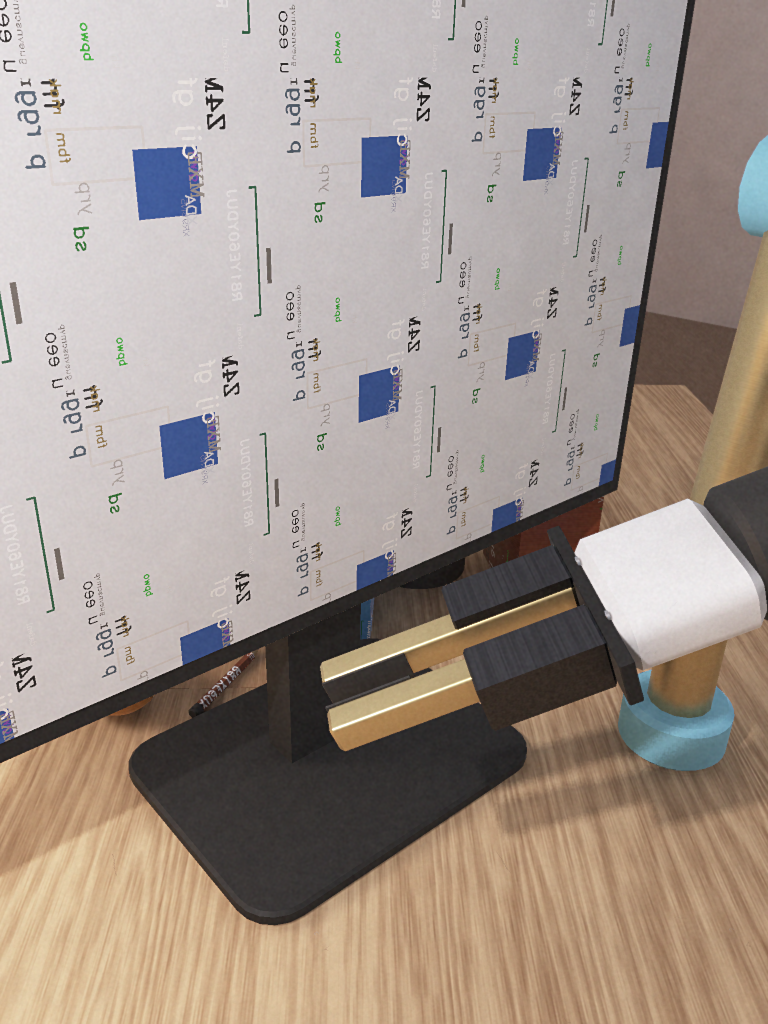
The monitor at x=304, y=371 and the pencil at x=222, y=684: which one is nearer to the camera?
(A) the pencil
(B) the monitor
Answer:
(B) the monitor
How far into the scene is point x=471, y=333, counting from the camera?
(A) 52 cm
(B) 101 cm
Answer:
(A) 52 cm
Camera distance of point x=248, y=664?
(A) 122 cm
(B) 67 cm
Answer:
(B) 67 cm
